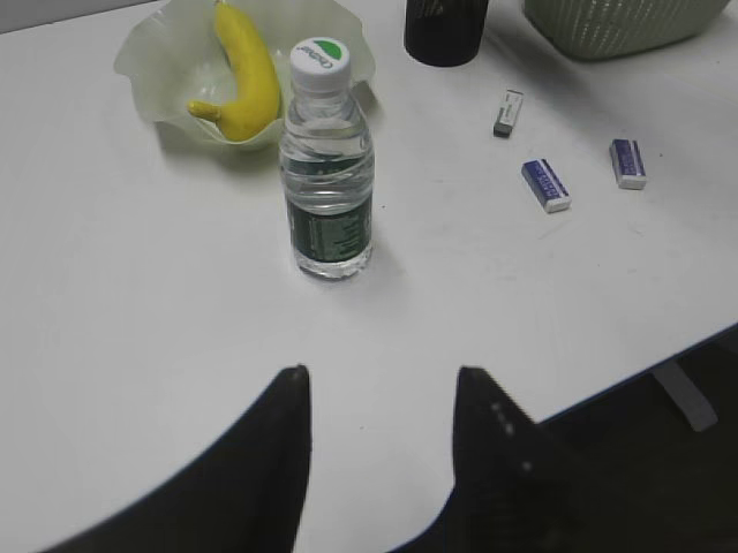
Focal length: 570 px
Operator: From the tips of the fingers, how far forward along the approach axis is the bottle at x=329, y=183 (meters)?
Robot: 0.218 meters.
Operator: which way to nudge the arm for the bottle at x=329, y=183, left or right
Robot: Left.
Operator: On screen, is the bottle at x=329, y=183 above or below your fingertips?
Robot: Above.
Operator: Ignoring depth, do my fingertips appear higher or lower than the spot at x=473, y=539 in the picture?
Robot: Higher.
